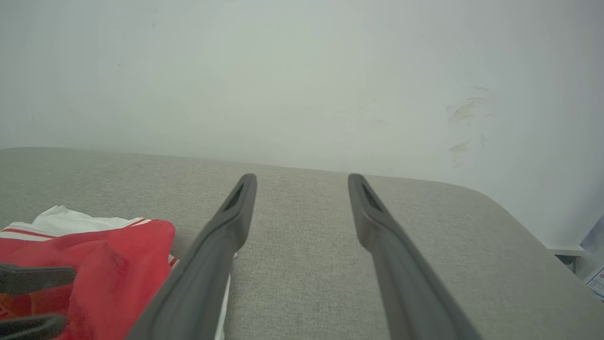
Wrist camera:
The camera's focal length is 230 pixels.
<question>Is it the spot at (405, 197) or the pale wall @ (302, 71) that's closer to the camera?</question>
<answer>The spot at (405, 197).</answer>
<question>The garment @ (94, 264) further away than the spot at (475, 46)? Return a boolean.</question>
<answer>False</answer>
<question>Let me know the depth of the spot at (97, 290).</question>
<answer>12.8 centimeters.</answer>
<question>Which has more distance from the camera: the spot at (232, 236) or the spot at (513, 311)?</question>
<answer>The spot at (513, 311).</answer>
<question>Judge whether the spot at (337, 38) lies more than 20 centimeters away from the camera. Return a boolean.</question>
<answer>True</answer>
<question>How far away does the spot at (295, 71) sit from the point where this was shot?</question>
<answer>52.0 centimeters.</answer>
